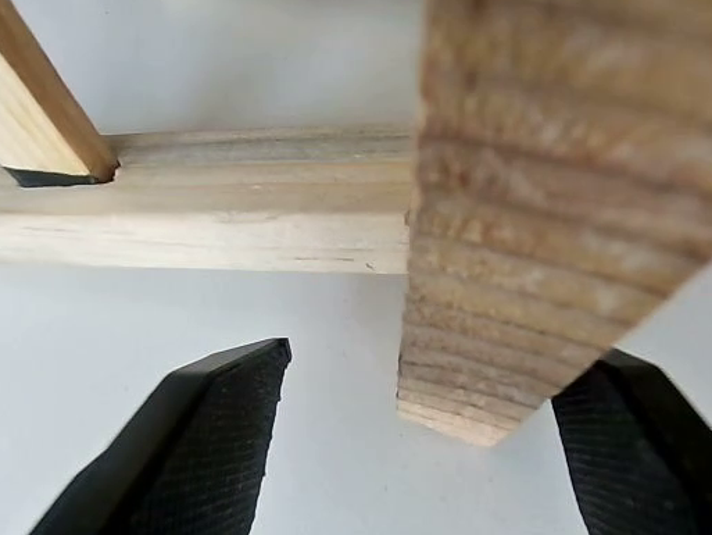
### What is the true 3D distance from the spot at (368, 218) to the crossbar at (181, 211) (mm)? No need to be exact. Format: JSON
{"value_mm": 48}

### Depth of the crossbar at (181, 211) from the viewer (mm)? No need to be exact. Format: JSON
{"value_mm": 112}

### In this photo, does the spot at (694, 203) lie less than 70 millimetres from the point the shot was taken from? Format: JSON
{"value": true}

### Which is farther from the spot the photo was taken from, the spot at (368, 218) or the spot at (192, 135)? Format: JSON
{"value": "spot at (192, 135)"}

### Tell me the distance from the viewpoint to the spot at (442, 302). [mm] No need to be exact. Format: JSON
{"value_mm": 62}

### Tell me the distance between the camera and the spot at (643, 462). [mm] No need to be exact. Format: JSON
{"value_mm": 53}

### Let me know the depth of the spot at (705, 182). [mm] No need to be exact. Format: JSON
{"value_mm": 39}

### At what distance from the camera does the spot at (515, 318) appear (mm)? No need to be exact. Format: JSON
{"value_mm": 60}

